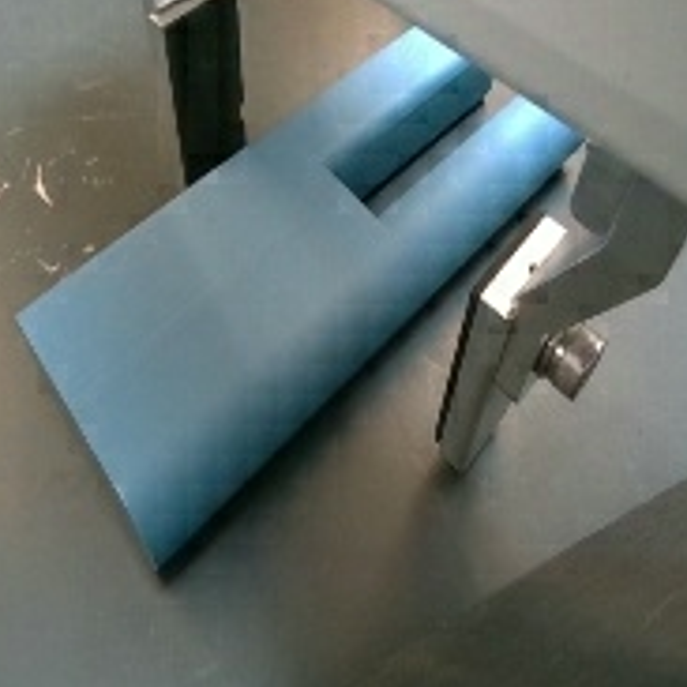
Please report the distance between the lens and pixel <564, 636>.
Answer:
Around 0.097 metres
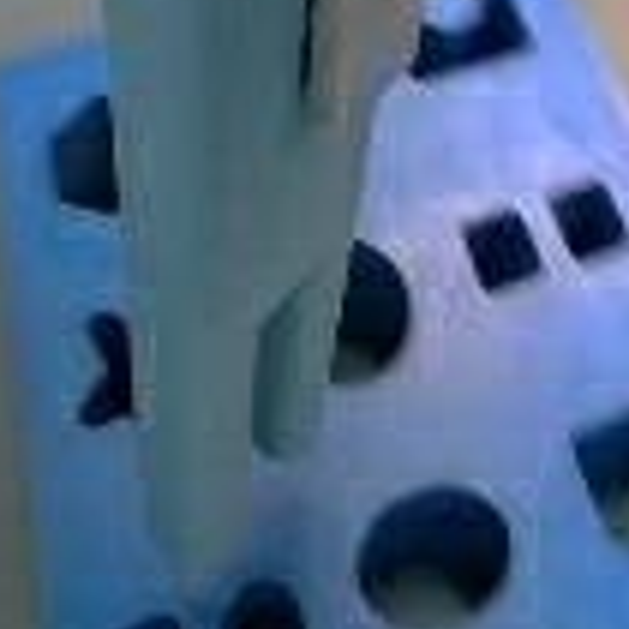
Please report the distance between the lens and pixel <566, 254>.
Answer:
Around 0.321 metres
